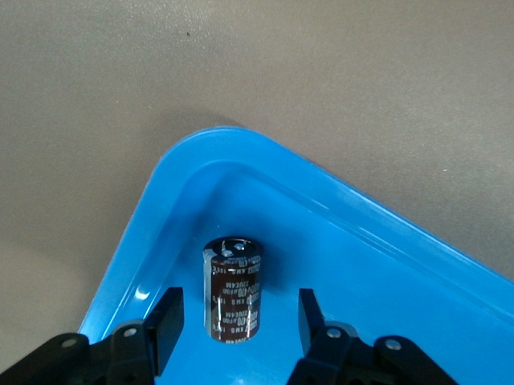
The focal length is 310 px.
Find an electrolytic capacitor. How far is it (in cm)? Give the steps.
Pixel: (230, 257)
Endpoints: (232, 237), (232, 342)
Size in pixels = 342 - 237 = 105 px
Actual size ≈ 5.2 cm
Distance from the camera = focal length * actual size / size in pixels = 310 * 5.2 / 105 = 15.4 cm
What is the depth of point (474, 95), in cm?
14.1
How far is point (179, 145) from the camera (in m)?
0.126
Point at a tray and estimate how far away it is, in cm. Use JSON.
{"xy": [382, 276], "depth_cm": 16.9}
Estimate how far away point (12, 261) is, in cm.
18.8
